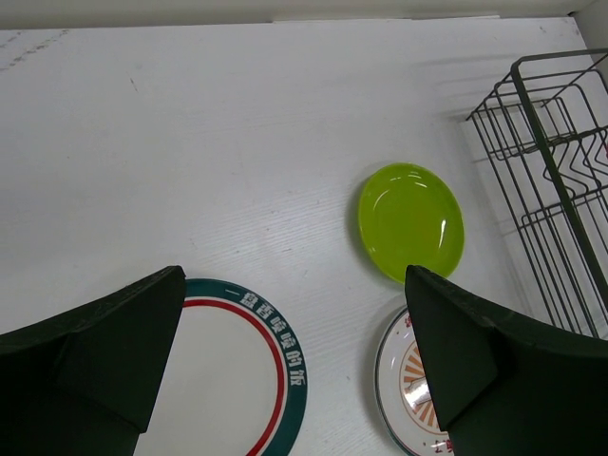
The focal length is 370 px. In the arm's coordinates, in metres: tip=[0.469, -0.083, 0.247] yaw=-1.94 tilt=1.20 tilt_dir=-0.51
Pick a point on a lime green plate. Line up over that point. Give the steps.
Lime green plate: pixel (410, 220)
Spot straight below the gripper: (220, 313)
Error right in the picture ≈ 0.219 m
Error up in the picture ≈ 0.115 m
Picture right, in the arm's axes = (cos(yaw), sin(yaw)) = (cos(-1.94), sin(-1.94)) = (-0.361, -0.933)
Picture up, in the arm's axes = (-sin(yaw), cos(yaw)) = (0.933, -0.361)
Move = error right × picture right + error up × picture up = 0.219 × (-0.361, -0.933) + 0.115 × (0.933, -0.361) = (0.028, -0.246) m
Target = tip + move = (0.469, -0.083) + (0.028, -0.246) = (0.497, -0.329) m
Length of the move = √(0.028² + (-0.246)²) = 0.248 m
Lined up before the move (within 0.02 m)? 0.248 ≥ 0.02, so no
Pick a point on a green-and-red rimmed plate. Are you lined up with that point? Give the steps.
Green-and-red rimmed plate: pixel (233, 380)
Spot straight below the gripper: (220, 313)
Error right in the picture ≈ 0.015 m
Error up in the picture ≈ -0.061 m
Picture right, in the arm's axes = (cos(yaw), sin(yaw)) = (cos(-1.94), sin(-1.94)) = (-0.361, -0.933)
Picture up, in the arm's axes = (-sin(yaw), cos(yaw)) = (0.933, -0.361)
Move = error right × picture right + error up × picture up = 0.015 × (-0.361, -0.933) + (-0.061) × (0.933, -0.361) = (-0.062, 0.008) m
Target = tip + move = (0.469, -0.083) + (-0.062, 0.008) = (0.407, -0.075) m
Length of the move = √((-0.062)² + 0.008²) = 0.063 m
Lined up (within 0.02 m)? 0.063 ≥ 0.02, so no
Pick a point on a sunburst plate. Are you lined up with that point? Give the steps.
Sunburst plate: pixel (404, 375)
Spot straight below the gripper: (220, 313)
Error right in the picture ≈ 0.201 m
Error up in the picture ≈ -0.063 m
Picture right, in the arm's axes = (cos(yaw), sin(yaw)) = (cos(-1.94), sin(-1.94)) = (-0.361, -0.933)
Picture up, in the arm's axes = (-sin(yaw), cos(yaw)) = (0.933, -0.361)
Move = error right × picture right + error up × picture up = 0.201 × (-0.361, -0.933) + (-0.063) × (0.933, -0.361) = (-0.131, -0.165) m
Target = tip + move = (0.469, -0.083) + (-0.131, -0.165) = (0.338, -0.248) m
Length of the move = √((-0.131)² + (-0.165)²) = 0.211 m
Lined up (within 0.02 m)? 0.211 ≥ 0.02, so no
